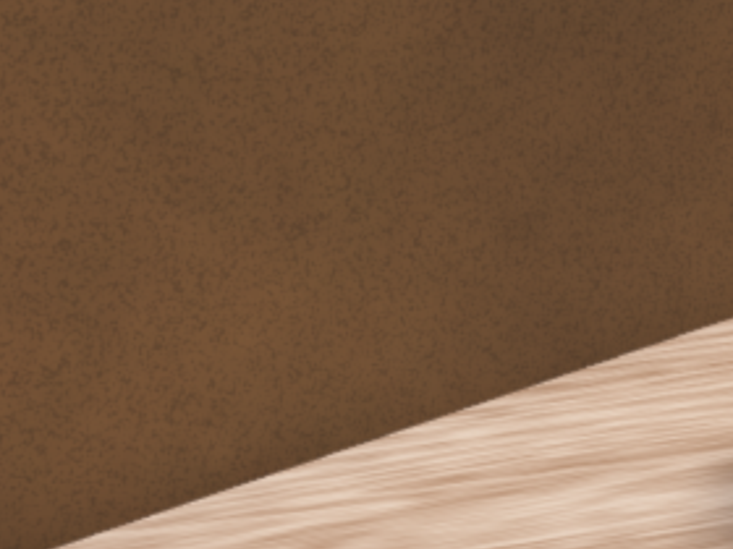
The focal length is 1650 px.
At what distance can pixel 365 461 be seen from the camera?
16.79 inches

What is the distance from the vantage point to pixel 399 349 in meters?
0.429

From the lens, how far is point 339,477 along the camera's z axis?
1.378ft

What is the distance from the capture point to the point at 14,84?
1.141 feet

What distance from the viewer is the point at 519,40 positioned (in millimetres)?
415
